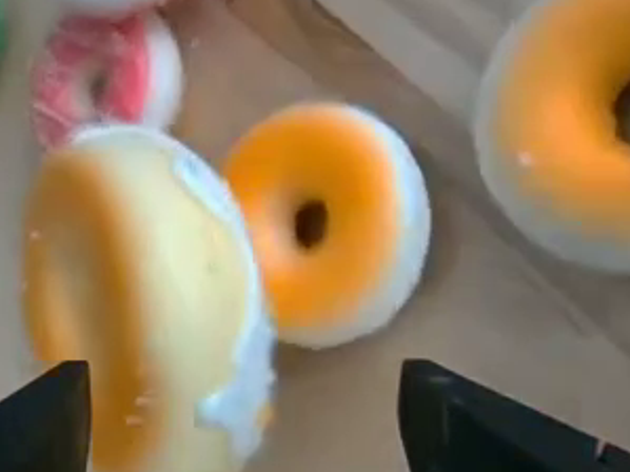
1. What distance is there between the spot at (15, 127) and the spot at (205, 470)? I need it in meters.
0.140 m
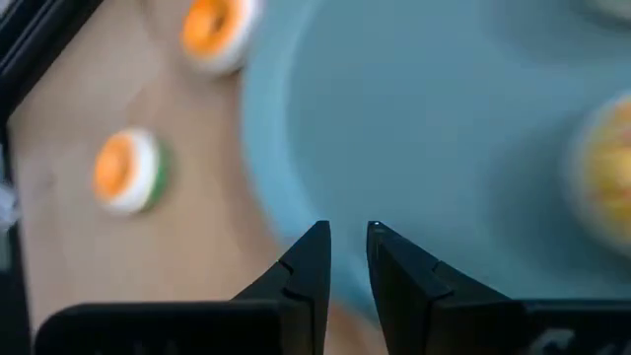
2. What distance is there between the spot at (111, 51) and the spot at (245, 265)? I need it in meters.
0.200 m
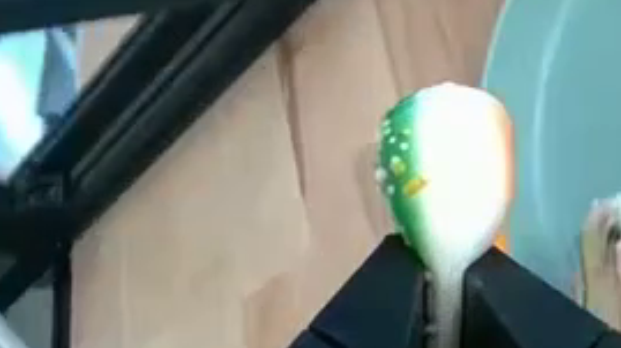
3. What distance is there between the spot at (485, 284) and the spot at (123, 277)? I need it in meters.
0.321 m
